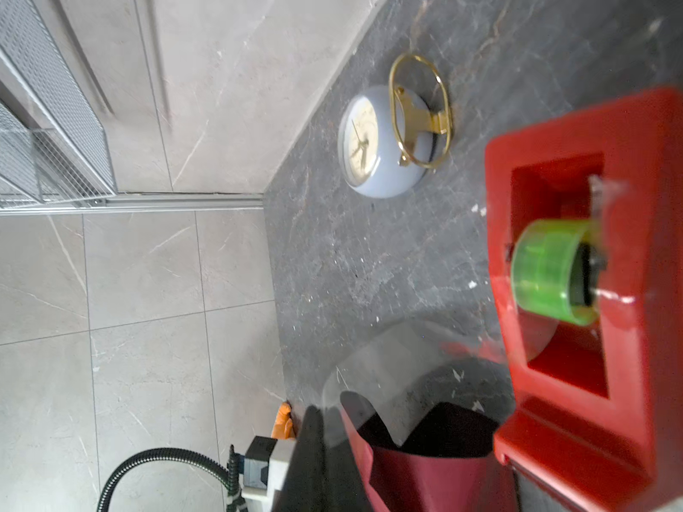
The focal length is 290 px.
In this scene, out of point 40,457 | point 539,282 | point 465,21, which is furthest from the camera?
point 40,457

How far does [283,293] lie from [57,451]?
578 mm

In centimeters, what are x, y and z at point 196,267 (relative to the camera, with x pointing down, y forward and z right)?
(2.9, 76.2, -40.0)

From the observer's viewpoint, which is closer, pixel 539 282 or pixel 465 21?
pixel 539 282

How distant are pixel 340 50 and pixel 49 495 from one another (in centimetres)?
97.3

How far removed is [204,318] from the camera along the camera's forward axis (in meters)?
0.754

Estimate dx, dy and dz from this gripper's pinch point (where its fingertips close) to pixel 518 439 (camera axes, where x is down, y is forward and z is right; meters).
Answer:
(0.030, 0.045, 0.089)

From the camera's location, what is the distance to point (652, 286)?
3.82 inches

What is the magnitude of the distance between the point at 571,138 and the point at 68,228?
90.8cm

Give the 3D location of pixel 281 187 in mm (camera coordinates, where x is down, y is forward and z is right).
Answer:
(-139, 622, -133)

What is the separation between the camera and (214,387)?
29.33 inches

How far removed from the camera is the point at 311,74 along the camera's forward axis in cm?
40.8

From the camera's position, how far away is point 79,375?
2.030 ft

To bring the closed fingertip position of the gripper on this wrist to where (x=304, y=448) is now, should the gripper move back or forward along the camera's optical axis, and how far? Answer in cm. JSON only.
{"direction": "back", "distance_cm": 2.1}

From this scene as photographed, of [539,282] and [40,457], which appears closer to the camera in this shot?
[539,282]

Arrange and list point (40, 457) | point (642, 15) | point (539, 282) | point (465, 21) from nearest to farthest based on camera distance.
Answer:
point (539, 282) < point (642, 15) < point (465, 21) < point (40, 457)

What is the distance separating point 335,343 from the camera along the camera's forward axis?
0.453 meters

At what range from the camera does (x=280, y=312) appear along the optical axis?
0.731 meters

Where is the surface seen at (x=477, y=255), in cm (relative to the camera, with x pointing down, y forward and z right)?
(0.0, 22.0, 10.0)

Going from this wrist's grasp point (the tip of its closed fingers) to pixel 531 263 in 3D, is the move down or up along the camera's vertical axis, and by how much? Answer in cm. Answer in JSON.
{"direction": "up", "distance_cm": 4.8}

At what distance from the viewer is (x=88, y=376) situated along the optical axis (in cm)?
62.6

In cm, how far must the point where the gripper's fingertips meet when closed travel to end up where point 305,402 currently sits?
57.4

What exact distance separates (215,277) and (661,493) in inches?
32.21

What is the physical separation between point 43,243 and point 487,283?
88.9cm

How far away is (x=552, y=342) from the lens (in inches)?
5.73

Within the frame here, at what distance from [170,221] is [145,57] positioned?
0.494 meters
